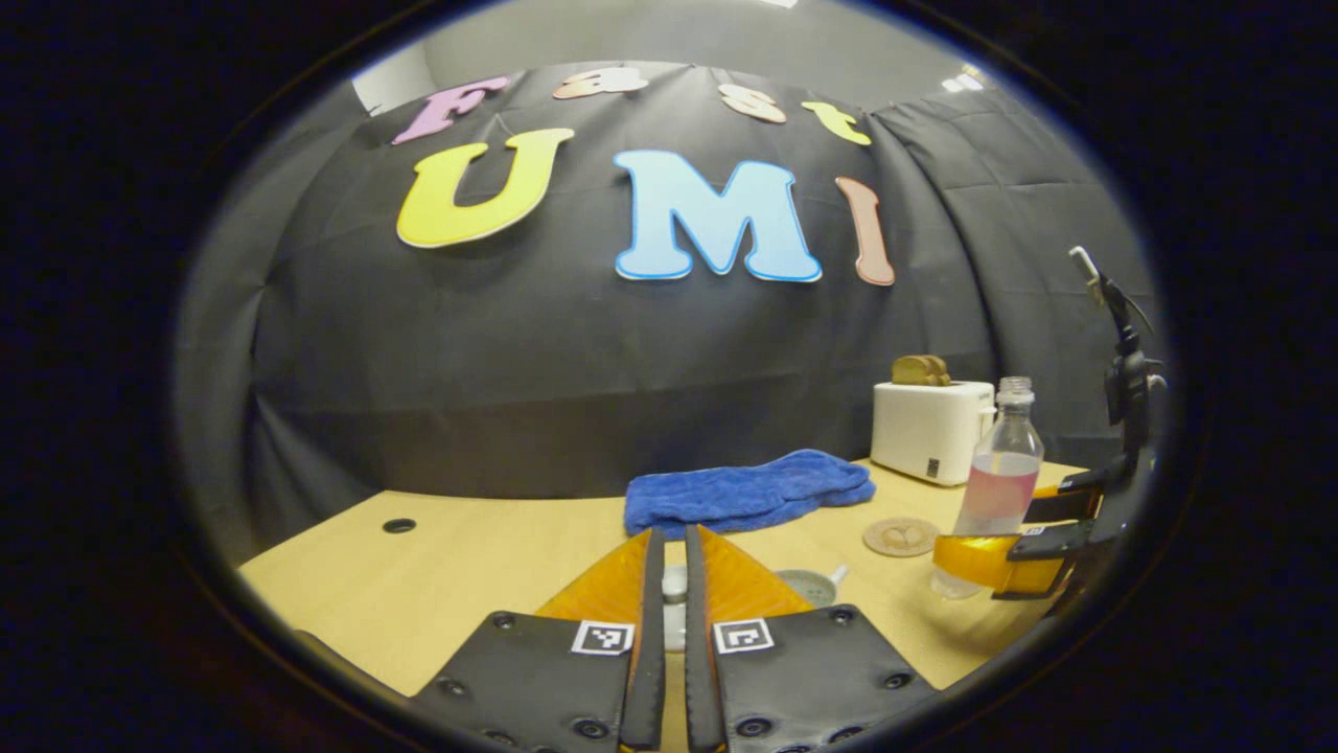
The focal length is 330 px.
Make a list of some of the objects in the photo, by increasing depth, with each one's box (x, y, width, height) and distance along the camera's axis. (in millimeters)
round wooden coaster: [863, 518, 76, 39]; 286 mm
white toaster: [871, 382, 124, 104]; 415 mm
yellow letter U: [397, 129, 178, 119]; 422 mm
blue towel: [624, 450, 252, 90]; 447 mm
blue letter M: [614, 151, 208, 131]; 527 mm

